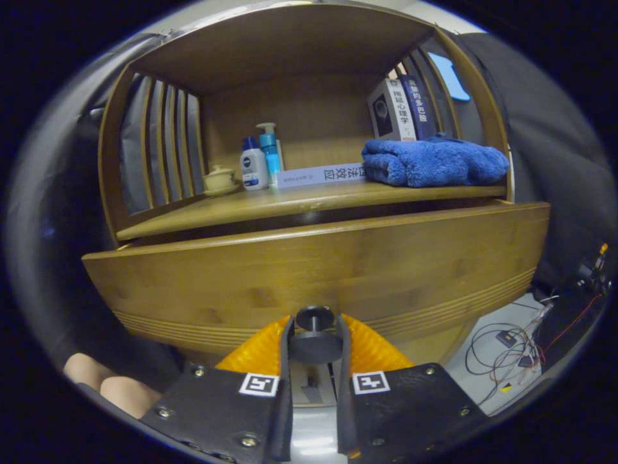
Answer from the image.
Say the depth of the lidded cup at (220, 179). No need to be exact. Don't use digits. Forty-three centimetres
The flat book at (322, 174) to pixel (217, 142), how far? No need to be exact. Don't use digits. Thirty-four centimetres
How far is the flat book at (322, 174) from where the picture was taken? No need to be exact. Don't use digits. Thirty-six centimetres
Does the folded blue towel at (435, 162) lie beyond 30 centimetres of the camera? (yes/no) No
Which sits further from the lens, pixel (217, 142) or the countertop at (261, 203)? Pixel (217, 142)
Q: distance between the countertop at (261, 203) and the lidded cup at (220, 179)? No need to be exact. Don't use digits. Twenty-eight centimetres
Is pixel (278, 216) nearer to the camera than pixel (267, 131), or the other way round? Pixel (278, 216)
